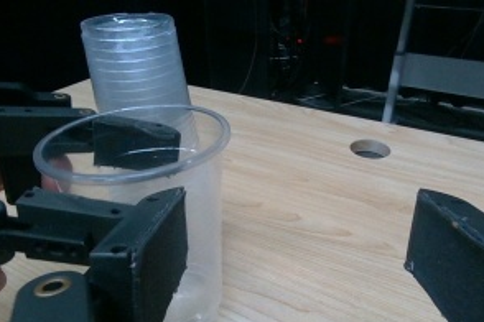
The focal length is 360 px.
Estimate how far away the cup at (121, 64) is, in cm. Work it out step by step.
True size ≈ 5.0 cm
Edge pixels: (88, 71), (179, 53)
Size in the image = √((179 − 88)² + (71 − 53)²) = 93 px
Distance from the camera = focal length × true size ÷ size in the image = 360 × 5.0 ÷ 93 = 19.4 cm
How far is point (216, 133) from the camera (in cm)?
16.4
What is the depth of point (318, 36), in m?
2.051
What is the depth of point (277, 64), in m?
1.841
